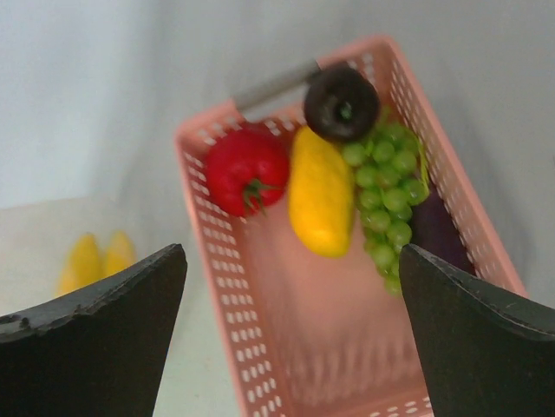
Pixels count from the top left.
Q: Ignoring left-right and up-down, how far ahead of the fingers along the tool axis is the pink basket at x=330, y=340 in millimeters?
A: 40 millimetres
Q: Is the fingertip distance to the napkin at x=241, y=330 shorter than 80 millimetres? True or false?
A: I can't spot any napkin.
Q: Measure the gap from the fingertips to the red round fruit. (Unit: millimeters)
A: 188 millimetres
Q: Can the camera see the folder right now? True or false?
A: False
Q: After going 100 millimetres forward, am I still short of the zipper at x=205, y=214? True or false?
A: I don't see the zipper anywhere in the frame.
